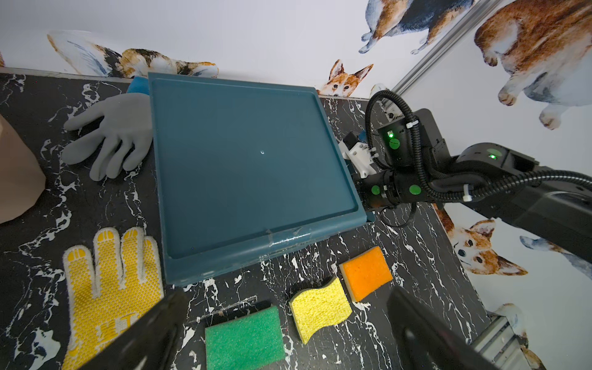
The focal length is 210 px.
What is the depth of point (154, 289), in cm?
30.7
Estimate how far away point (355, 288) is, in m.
0.42
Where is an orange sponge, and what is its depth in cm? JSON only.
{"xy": [367, 273], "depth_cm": 44.0}
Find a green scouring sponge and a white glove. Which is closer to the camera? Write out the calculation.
Green scouring sponge: at (243, 342), depth ≈ 31.3 cm
White glove: at (126, 124), depth ≈ 37.0 cm
Comparison: 31.3 < 37.0
Answer: green scouring sponge
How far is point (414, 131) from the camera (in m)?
0.27
